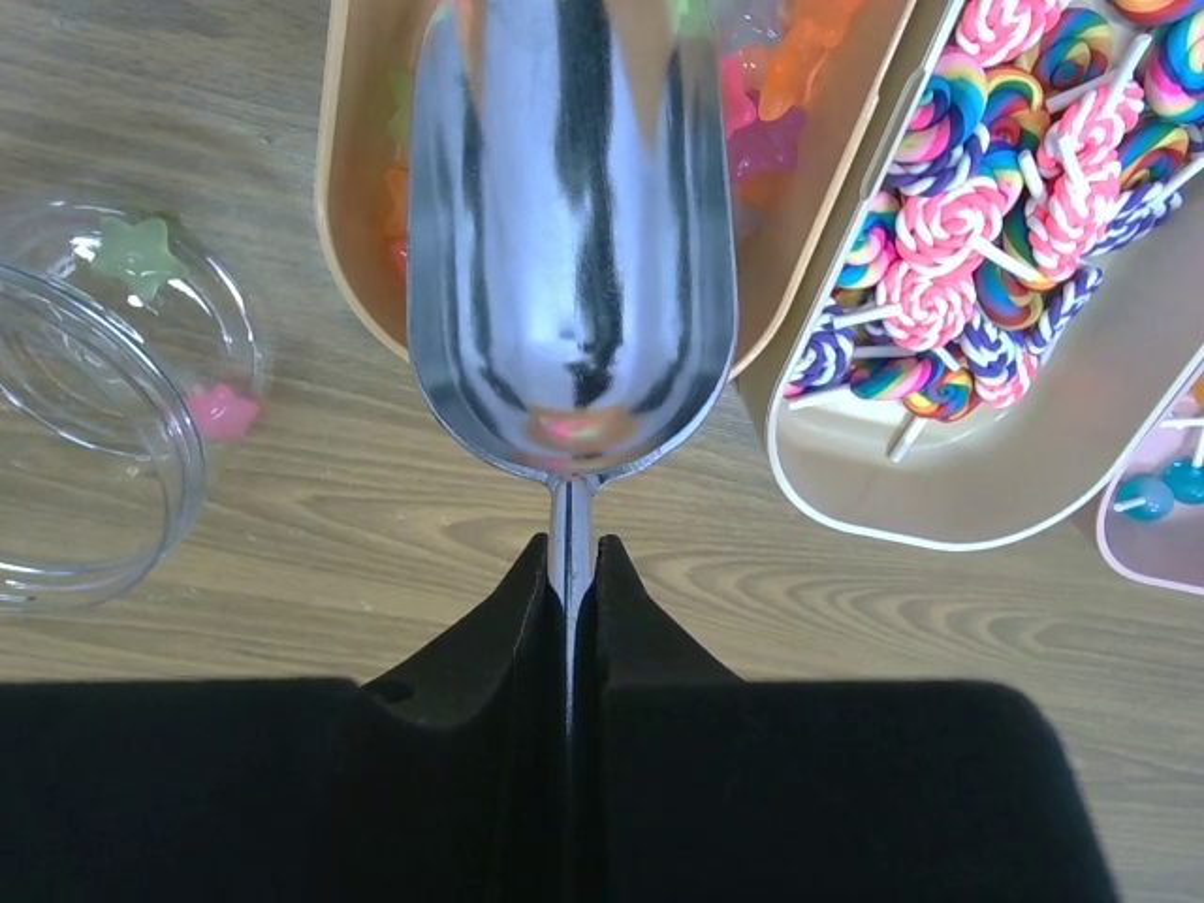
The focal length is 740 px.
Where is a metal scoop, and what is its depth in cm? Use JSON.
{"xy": [574, 262], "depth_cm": 11.8}
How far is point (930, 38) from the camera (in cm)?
13.7
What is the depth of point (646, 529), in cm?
25.2
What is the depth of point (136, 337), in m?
0.20
